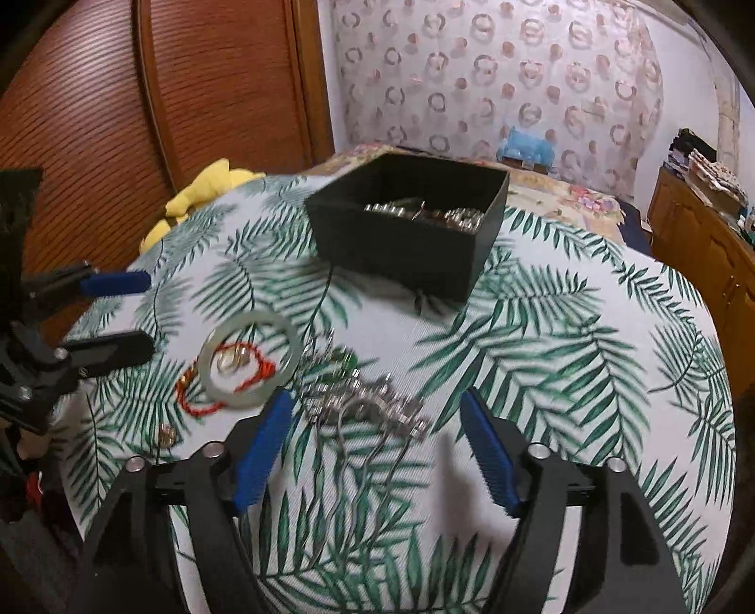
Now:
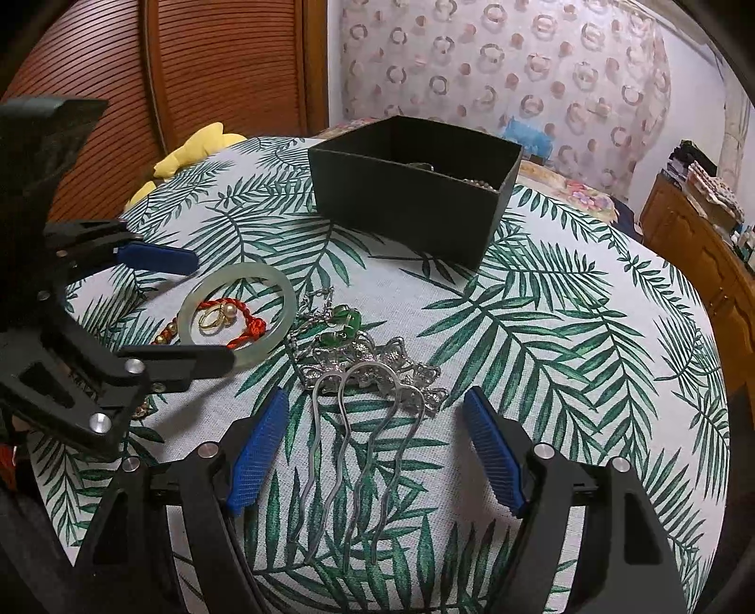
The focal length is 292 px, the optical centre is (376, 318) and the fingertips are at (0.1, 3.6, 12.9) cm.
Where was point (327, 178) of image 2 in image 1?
[323, 228]
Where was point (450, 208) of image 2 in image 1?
[433, 250]
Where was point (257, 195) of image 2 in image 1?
[263, 240]
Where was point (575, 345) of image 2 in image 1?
[562, 367]
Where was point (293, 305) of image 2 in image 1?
[298, 347]
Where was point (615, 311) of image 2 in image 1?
[606, 328]
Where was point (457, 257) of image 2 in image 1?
[446, 292]
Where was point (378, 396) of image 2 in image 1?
[371, 426]
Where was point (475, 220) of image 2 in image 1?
[458, 258]
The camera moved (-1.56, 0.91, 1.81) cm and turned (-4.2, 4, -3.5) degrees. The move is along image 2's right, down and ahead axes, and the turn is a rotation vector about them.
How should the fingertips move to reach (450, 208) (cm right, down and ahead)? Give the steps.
In image 1: (433, 250)
Lens distortion: too large to triangulate
Depth by eye ~ 15.0 cm
Right of the camera ~ 4.1 cm
Down from the camera ~ -6.1 cm
Offset = (right, down, depth) - fingertips = (4.1, -6.1, 15.0) - (0.1, 3.6, 12.9) = (4.0, -9.7, 2.1) cm
Between the fingers? no
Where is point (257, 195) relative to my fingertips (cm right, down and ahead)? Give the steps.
In image 1: (263, 240)
Lens distortion: too large to triangulate
Depth by eye ~ 24.2 cm
Right of the camera ~ -11.3 cm
Down from the camera ~ -11.6 cm
Offset = (right, down, depth) - fingertips = (-11.3, -11.6, 24.2) - (0.1, 3.6, 12.9) = (-11.4, -15.2, 11.3) cm
Between the fingers? no
